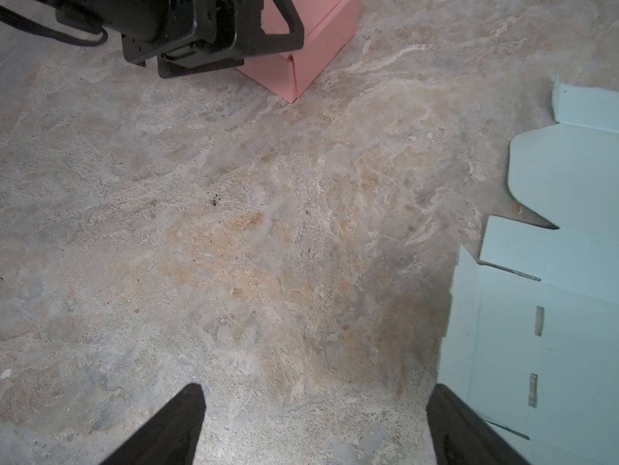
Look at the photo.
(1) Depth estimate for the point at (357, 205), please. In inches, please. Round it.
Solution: 9 inches, roughly.
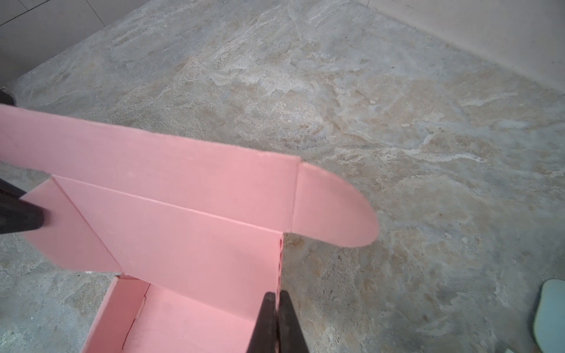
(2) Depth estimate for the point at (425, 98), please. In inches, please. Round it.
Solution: 11 inches, roughly.
